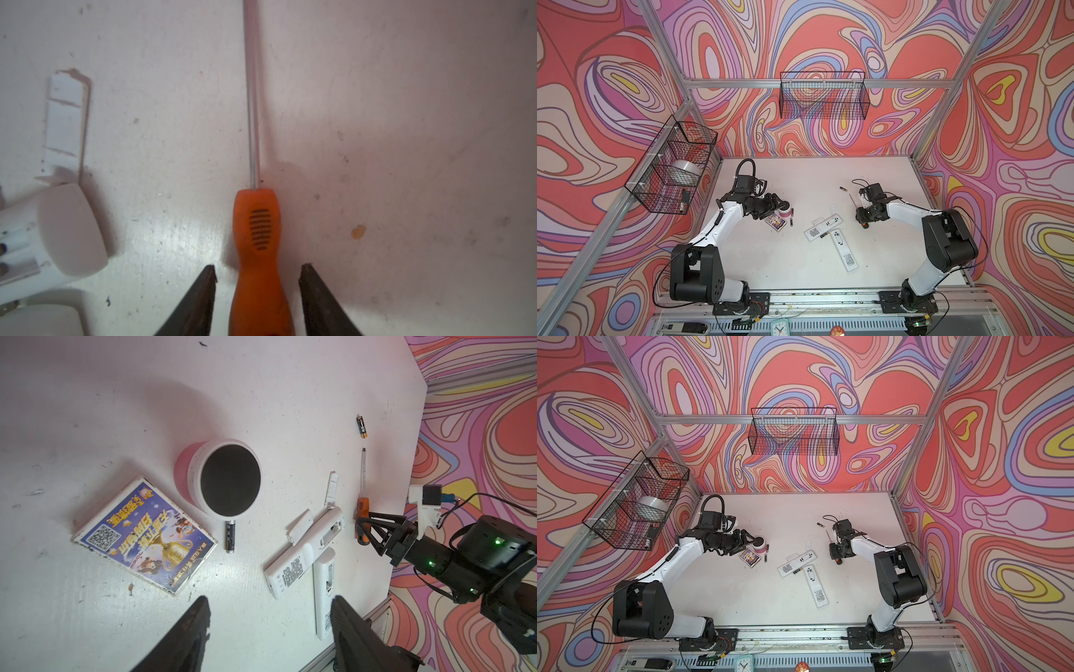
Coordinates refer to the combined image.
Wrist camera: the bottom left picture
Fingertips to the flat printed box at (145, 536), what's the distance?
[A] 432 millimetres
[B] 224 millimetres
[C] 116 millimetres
C
